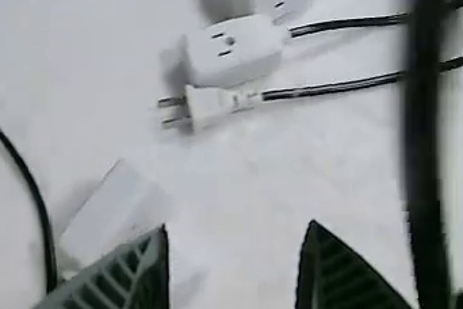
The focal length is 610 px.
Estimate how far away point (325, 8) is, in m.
0.304
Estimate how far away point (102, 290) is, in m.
0.105
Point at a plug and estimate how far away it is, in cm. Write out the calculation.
Position in the image: (238, 50)
Edge pixels: (184, 64), (287, 39)
Size in the image = √((287 − 184)² + (64 − 39)²) = 106 px
Real size ≈ 5.2 cm
Distance = focal length × real size ÷ size in the image = 610 × 5.2 ÷ 106 = 29.9 cm
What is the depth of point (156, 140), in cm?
27.3
